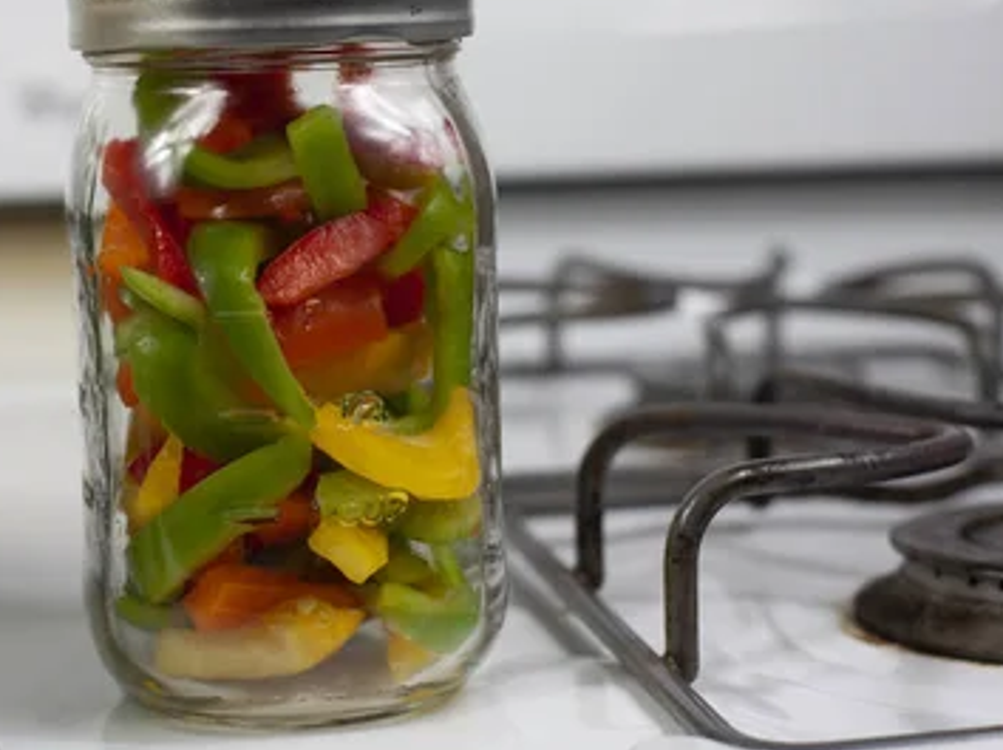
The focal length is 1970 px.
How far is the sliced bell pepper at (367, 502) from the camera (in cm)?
46.3
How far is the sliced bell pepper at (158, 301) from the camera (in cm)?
46.7
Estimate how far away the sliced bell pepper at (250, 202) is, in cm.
47.1
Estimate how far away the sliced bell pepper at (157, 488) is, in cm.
47.5
